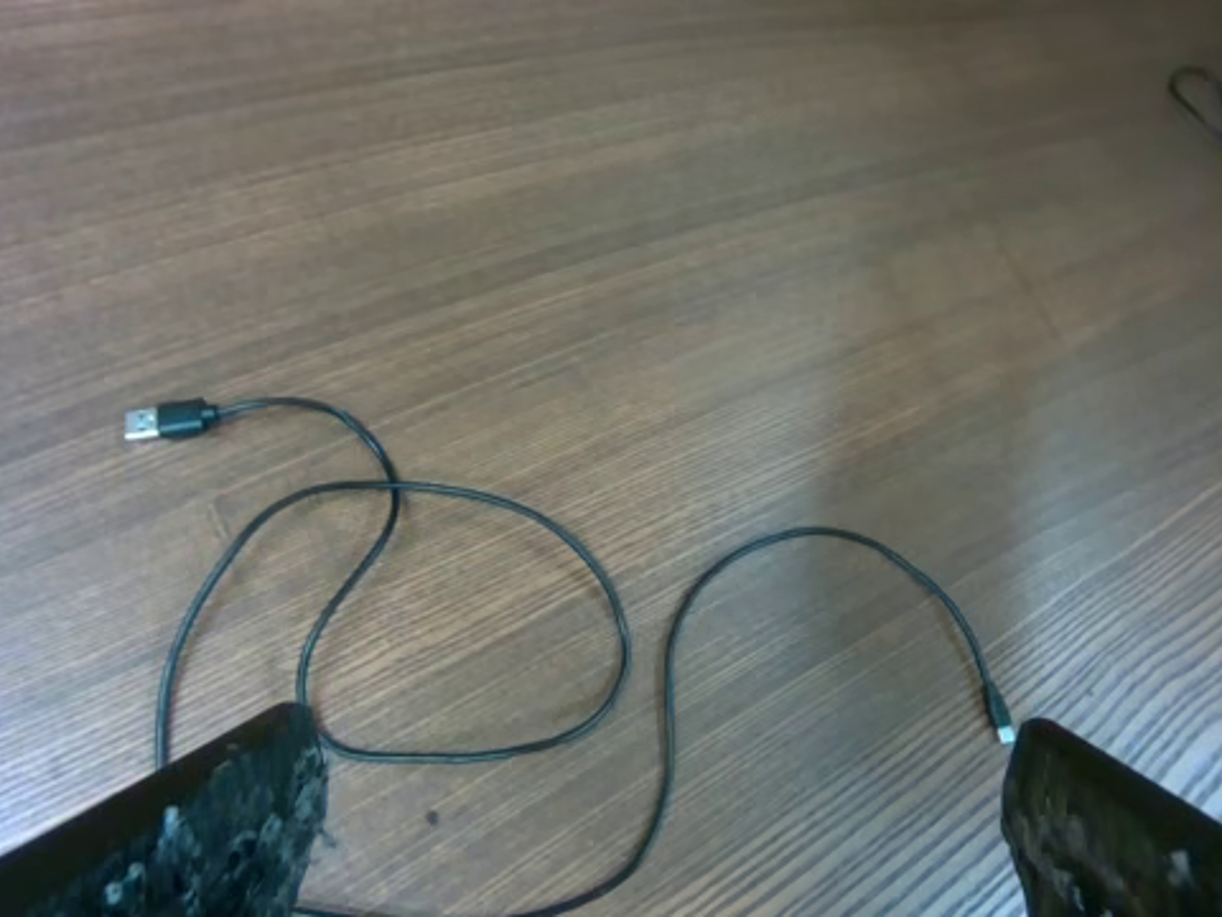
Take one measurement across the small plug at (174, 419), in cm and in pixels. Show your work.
Physical size ≈ 3.6 cm
Opposite edges: (125, 422), (219, 417)
Size in pixels = √((219 - 125)² + (422 - 417)²) = 94 px
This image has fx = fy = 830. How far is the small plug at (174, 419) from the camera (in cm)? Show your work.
Depth = focal length · physical size / size in pixels = 830 · 3.6 / 94 = 31.8 cm
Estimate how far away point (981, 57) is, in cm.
61.6
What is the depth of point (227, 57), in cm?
40.9
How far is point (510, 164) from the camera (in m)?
0.440
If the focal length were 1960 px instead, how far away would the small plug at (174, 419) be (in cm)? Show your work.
Depth = focal length · physical size / size in pixels = 1960 · 3.6 / 94 = 75.1 cm
